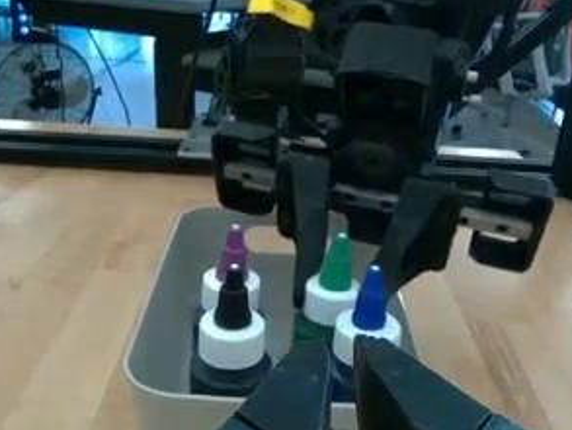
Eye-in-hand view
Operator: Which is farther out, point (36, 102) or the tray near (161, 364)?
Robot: point (36, 102)
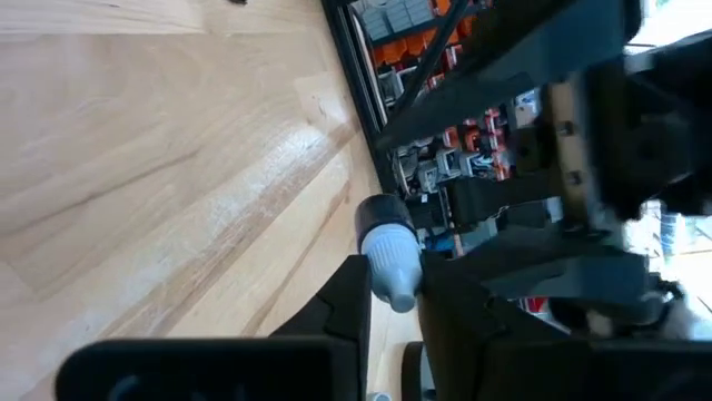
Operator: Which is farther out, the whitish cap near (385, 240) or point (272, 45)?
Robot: point (272, 45)
